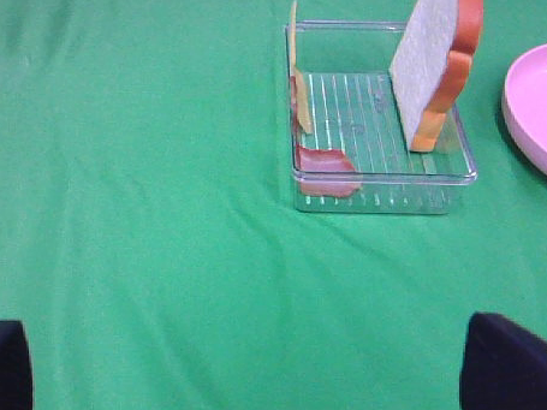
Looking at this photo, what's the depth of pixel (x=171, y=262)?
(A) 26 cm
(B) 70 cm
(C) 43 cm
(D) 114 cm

(C)

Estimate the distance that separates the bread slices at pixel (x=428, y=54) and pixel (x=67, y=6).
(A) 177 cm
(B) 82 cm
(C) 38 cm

(C)

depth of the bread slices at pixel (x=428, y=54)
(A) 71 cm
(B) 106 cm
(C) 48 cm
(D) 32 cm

(C)

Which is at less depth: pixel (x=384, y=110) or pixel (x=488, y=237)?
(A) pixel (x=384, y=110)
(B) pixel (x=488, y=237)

(B)

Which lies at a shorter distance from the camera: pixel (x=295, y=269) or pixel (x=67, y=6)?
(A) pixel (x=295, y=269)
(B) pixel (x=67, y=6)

(A)

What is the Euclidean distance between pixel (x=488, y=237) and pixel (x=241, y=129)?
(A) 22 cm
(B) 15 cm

(A)

